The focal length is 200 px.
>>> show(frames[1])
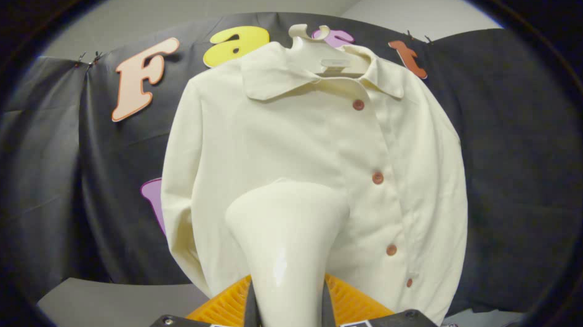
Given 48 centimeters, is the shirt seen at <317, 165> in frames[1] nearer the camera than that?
yes

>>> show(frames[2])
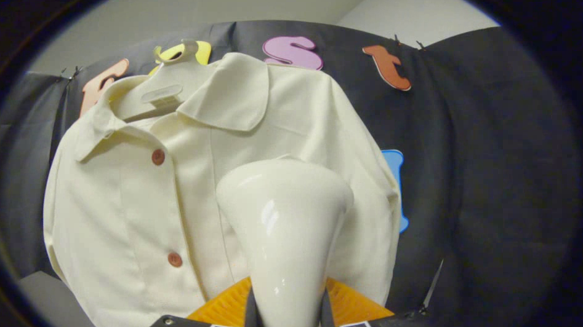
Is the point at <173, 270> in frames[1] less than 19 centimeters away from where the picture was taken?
no

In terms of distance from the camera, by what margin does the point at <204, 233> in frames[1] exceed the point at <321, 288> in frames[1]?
The point at <204, 233> in frames[1] is 6.8 centimeters farther back.

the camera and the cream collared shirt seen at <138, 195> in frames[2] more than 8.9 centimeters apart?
yes

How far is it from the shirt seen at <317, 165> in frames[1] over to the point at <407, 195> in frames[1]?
approx 12.1 centimeters

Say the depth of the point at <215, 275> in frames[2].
It's 12.5 centimeters away.

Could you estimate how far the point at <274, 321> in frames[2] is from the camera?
Depth: 7.7 centimeters.

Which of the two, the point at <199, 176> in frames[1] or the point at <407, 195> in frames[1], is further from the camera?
the point at <407, 195> in frames[1]

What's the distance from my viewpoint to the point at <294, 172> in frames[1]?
The depth is 19.5 centimeters.

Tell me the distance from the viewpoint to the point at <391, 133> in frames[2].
It's 57.8 centimeters away.

